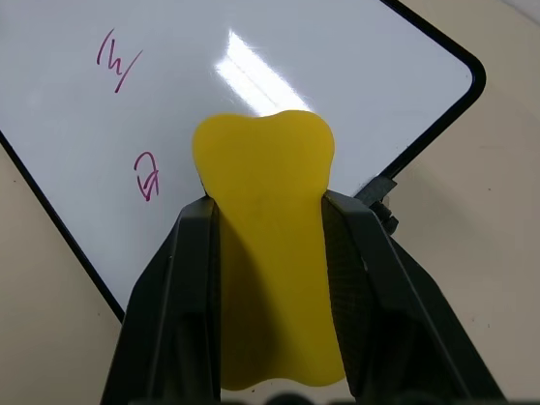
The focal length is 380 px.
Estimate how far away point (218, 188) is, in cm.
9.7
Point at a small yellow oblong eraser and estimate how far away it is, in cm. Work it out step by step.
Location: (268, 221)
Edge pixels: (262, 117), (274, 378)
Size in the image = √((274 − 262)² + (378 − 117)²) = 261 px
Real size ≈ 6.6 cm
Distance = focal length × real size ÷ size in the image = 380 × 6.6 ÷ 261 = 9.6 cm
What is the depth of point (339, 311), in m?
0.08
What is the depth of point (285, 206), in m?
0.10
